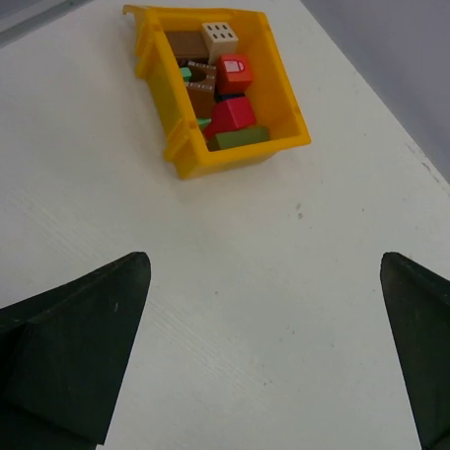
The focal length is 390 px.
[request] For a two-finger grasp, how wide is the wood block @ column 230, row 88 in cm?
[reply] About 3.7 cm.
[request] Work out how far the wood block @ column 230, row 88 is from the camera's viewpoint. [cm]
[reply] About 38.9 cm.
